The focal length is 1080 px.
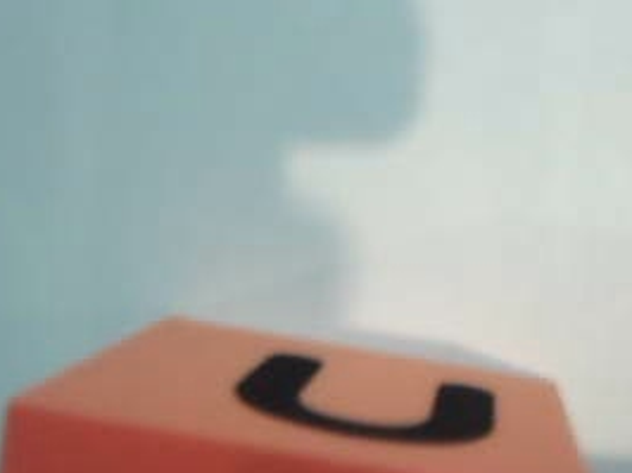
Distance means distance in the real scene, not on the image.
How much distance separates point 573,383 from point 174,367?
5.3cm

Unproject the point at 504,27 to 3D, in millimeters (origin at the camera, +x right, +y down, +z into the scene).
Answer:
(24, -26, 136)

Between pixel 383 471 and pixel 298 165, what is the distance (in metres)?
0.060

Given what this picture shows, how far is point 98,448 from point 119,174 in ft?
0.190

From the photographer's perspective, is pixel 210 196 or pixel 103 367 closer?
pixel 103 367

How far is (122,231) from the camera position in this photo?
145 millimetres

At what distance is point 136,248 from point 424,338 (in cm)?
4.0

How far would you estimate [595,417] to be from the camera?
0.449 ft

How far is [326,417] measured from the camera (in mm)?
104

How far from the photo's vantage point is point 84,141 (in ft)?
0.477

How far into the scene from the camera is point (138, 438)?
0.093m

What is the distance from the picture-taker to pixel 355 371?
0.126m

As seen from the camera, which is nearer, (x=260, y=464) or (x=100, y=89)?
(x=260, y=464)

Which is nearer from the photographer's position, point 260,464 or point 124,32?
point 260,464

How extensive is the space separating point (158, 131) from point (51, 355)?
3.4 centimetres

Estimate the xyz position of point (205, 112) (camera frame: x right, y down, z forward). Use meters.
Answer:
(-0.014, -0.016, 0.143)

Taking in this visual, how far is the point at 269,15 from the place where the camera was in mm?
141

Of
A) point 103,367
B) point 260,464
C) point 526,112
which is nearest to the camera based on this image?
point 260,464

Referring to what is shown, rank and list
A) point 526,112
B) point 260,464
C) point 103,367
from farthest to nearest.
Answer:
point 526,112
point 103,367
point 260,464

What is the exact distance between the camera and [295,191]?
0.464ft

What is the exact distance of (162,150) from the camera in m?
0.144

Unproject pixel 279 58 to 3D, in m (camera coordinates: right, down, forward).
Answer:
(-0.005, -0.023, 0.141)
